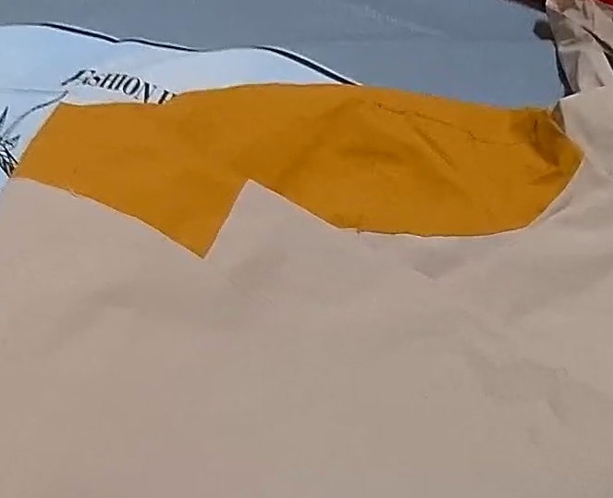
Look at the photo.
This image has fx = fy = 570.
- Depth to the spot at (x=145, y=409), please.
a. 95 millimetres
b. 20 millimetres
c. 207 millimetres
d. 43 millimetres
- c
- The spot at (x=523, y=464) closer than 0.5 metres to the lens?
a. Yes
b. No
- a
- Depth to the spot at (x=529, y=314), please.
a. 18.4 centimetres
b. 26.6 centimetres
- b
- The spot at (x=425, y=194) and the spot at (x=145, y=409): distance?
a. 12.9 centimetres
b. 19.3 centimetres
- b
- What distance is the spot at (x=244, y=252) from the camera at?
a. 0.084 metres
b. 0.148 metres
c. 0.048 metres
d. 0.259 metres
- d
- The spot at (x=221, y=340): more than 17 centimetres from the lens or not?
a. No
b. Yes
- b
